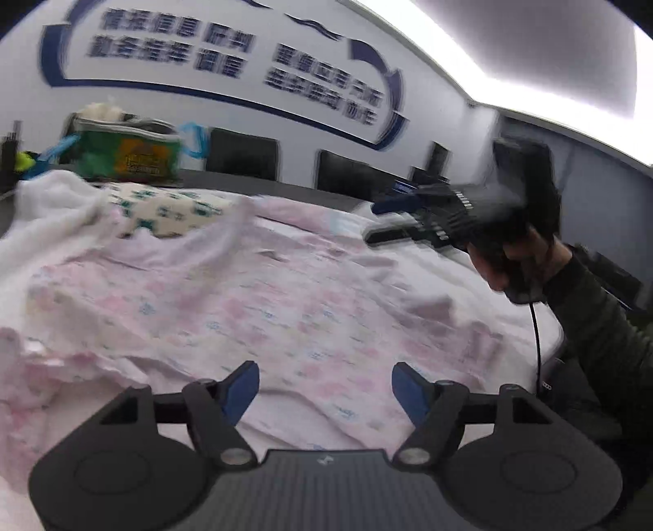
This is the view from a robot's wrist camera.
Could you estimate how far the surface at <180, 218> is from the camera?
About 35.8 centimetres

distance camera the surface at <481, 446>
About 5.7 centimetres

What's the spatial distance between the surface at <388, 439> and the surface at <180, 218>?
About 35.4 centimetres

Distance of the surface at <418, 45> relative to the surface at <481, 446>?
About 409.6 centimetres

